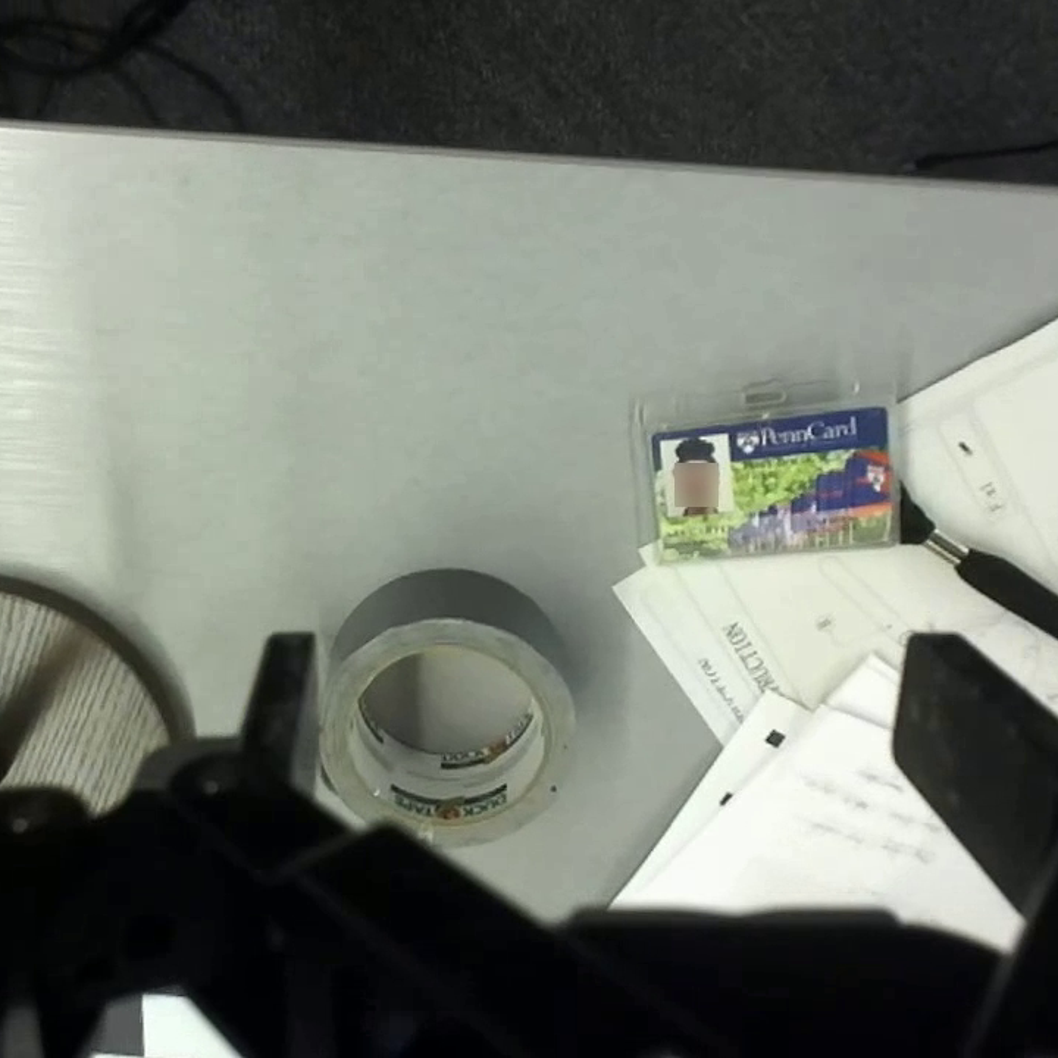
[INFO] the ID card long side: 3.5 inches
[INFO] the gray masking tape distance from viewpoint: 18.2 inches
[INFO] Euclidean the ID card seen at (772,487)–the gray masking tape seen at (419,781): 7.5 inches
